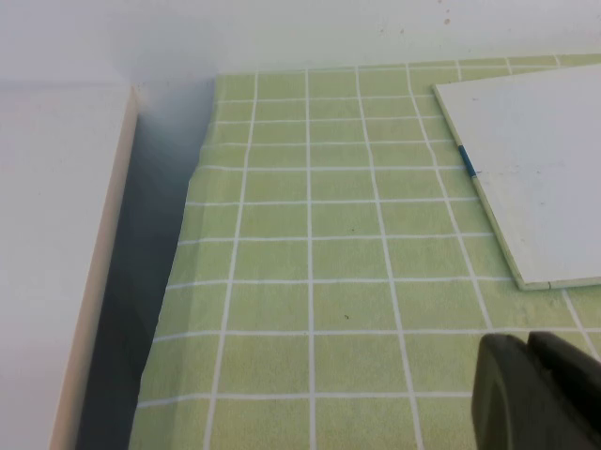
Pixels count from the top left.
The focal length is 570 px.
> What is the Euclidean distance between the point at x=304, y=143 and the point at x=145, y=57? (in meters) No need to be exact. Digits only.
0.20
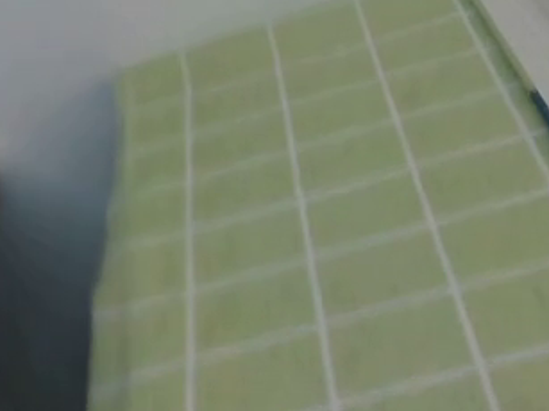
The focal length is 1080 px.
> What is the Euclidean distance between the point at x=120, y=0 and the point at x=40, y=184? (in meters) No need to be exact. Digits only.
0.13
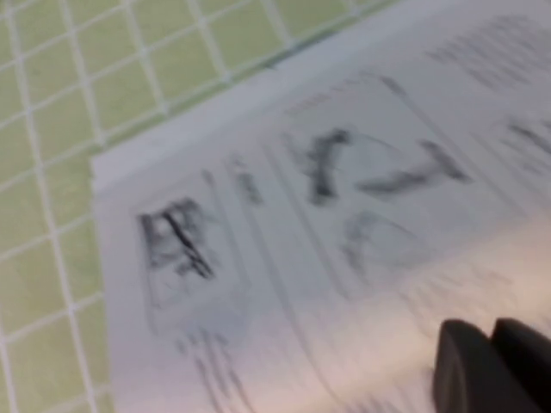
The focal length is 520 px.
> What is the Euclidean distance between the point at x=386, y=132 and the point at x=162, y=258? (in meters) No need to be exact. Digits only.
0.13
